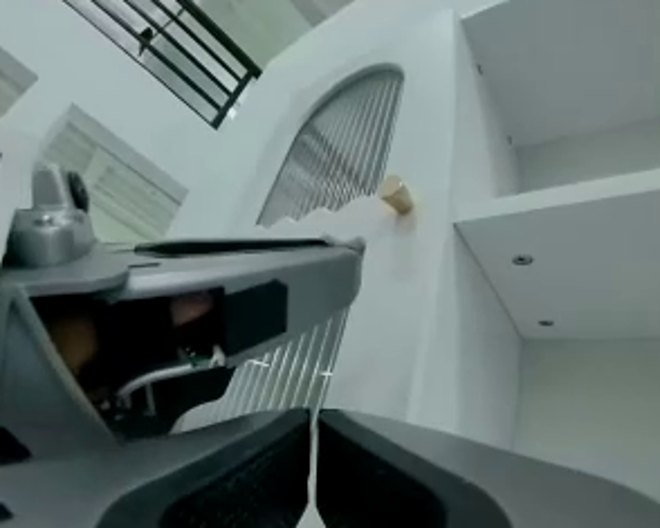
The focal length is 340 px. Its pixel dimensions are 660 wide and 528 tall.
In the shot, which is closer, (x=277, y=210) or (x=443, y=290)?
(x=443, y=290)

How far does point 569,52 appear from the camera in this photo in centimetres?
34.2

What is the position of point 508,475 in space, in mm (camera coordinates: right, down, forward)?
(40, 47, 64)

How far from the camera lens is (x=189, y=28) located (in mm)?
1998

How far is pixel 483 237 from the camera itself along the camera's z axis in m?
0.223

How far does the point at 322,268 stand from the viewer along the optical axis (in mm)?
125

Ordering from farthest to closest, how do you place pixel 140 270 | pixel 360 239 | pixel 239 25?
1. pixel 239 25
2. pixel 360 239
3. pixel 140 270

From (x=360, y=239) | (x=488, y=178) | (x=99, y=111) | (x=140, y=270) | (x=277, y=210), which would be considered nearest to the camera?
(x=140, y=270)

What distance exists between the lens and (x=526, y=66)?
0.380 m

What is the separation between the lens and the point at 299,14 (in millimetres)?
2946

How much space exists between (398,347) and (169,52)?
251.3 centimetres

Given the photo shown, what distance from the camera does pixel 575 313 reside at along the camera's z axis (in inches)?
10.91

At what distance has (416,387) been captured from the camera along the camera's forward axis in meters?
0.170

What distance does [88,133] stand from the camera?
1494mm

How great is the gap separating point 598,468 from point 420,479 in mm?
332

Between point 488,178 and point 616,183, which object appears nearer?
point 616,183

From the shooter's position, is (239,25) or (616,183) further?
(239,25)

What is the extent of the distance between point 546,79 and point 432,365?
1.439ft

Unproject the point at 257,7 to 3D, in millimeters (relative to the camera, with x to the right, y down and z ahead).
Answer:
(-684, -2449, 2740)

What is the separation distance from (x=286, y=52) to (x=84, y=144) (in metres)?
1.519

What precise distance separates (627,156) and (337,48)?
143.7cm

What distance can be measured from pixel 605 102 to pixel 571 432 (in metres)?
0.428

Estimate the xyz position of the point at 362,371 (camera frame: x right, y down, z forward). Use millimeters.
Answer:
(19, 63, 194)
